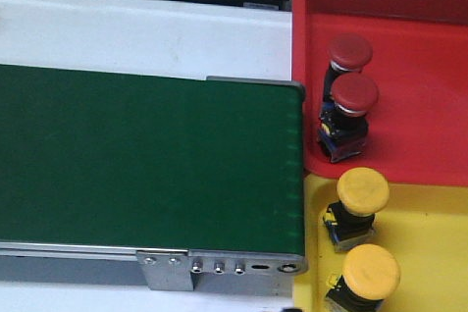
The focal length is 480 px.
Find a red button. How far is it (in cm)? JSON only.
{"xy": [349, 49], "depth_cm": 40.3}
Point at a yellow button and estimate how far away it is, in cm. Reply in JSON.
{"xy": [371, 272], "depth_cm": 31.0}
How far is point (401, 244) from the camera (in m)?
0.403
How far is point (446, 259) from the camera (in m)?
0.400
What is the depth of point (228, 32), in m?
0.513
